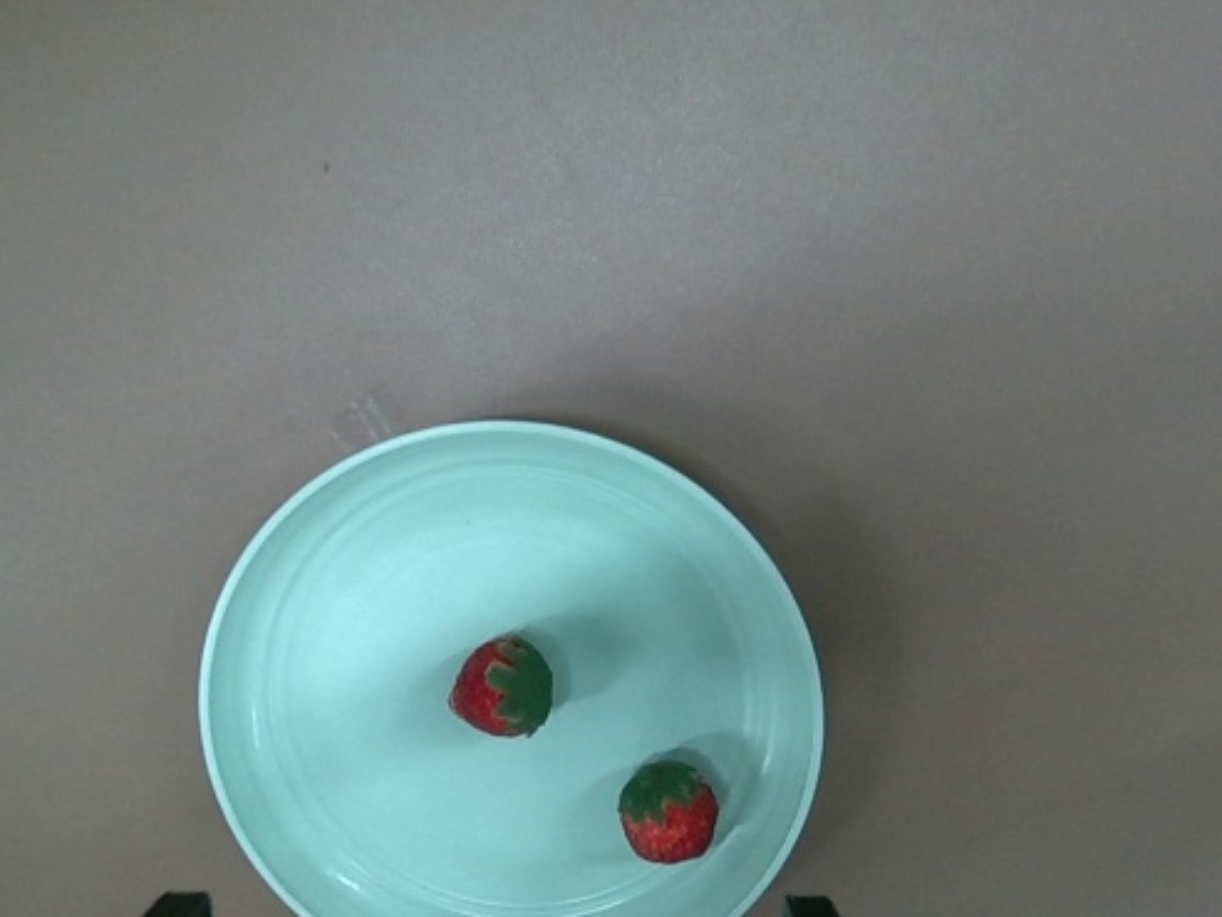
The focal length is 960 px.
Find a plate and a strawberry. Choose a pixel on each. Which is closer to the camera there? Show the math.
Plate: pixel (457, 853), depth ≈ 33.2 cm
Strawberry: pixel (665, 801), depth ≈ 30.1 cm
Compare the depths: 30.1 < 33.2
Closer: strawberry
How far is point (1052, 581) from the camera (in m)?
0.304
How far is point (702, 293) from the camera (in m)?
0.289
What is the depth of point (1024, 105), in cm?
27.1
